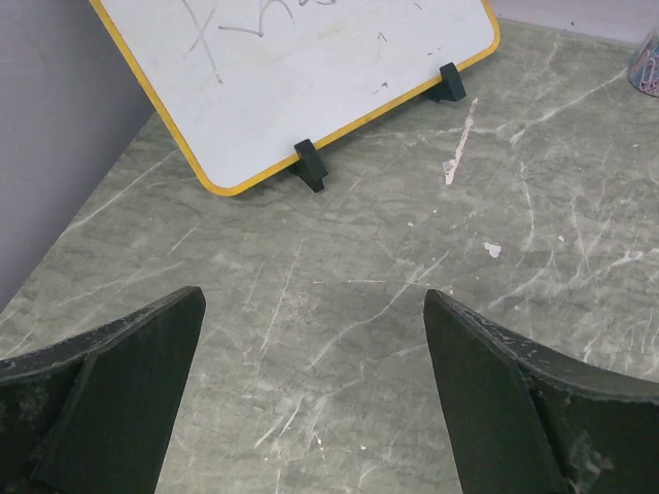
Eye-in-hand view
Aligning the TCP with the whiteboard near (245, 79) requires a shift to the left.
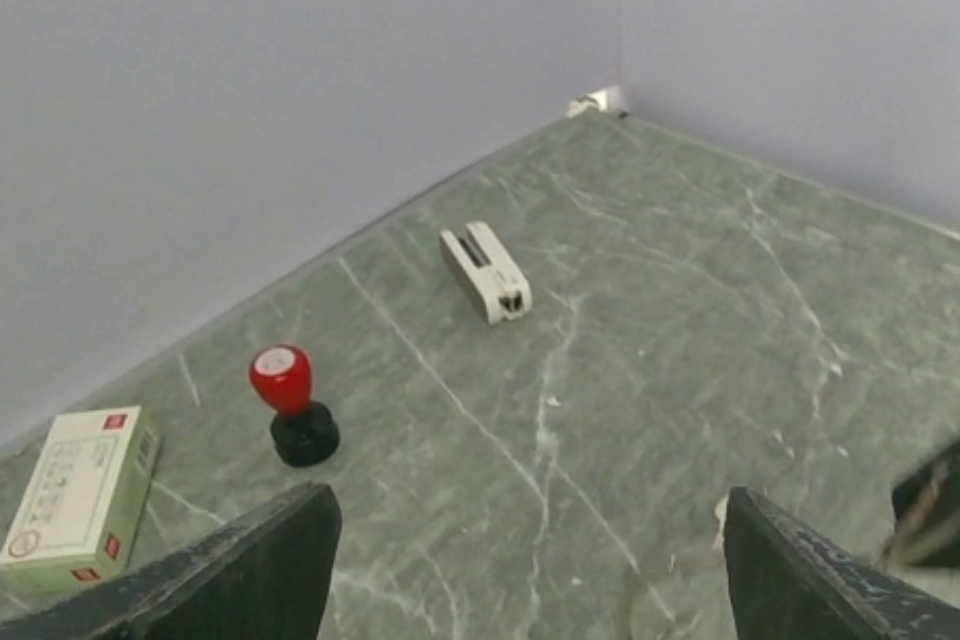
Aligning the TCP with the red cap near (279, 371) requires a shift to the left.
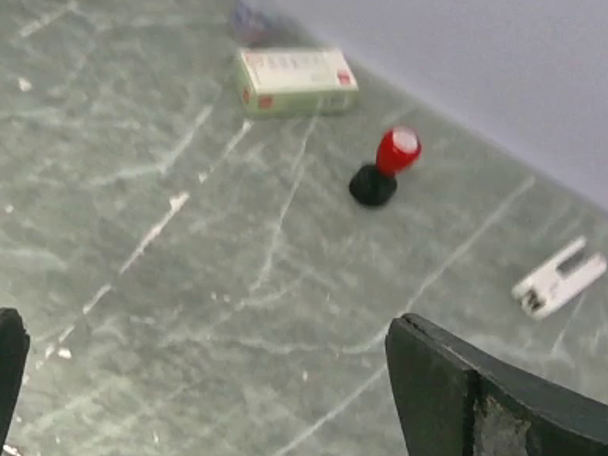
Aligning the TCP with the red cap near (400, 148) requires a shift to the right.
